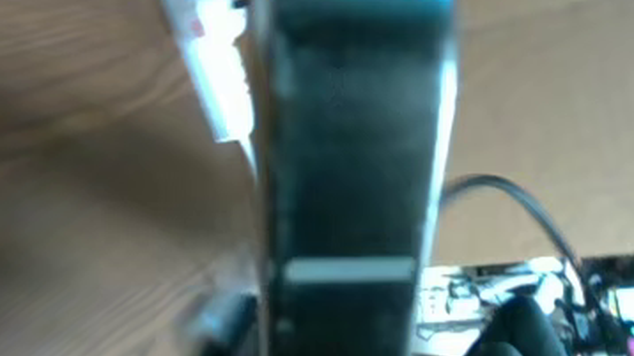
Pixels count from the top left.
Question: How far do you reckon the point at x=137, y=213 is from the point at x=15, y=224 (cm)?
Answer: 11.4 centimeters.

Question: Give me the depth of the point at x=471, y=13. [cm]
Answer: 86.1 centimeters.

Question: Please compare the point at x=48, y=300 and the point at x=188, y=9 and say which is nearer to the camera.
Answer: The point at x=48, y=300.

Question: Of the two, the point at x=154, y=89 and the point at x=15, y=224, which is closest to the camera?
Answer: The point at x=15, y=224.

Question: Can you tell how far the point at x=137, y=213 is from the camera (cm)?
Answer: 51.1 centimeters.

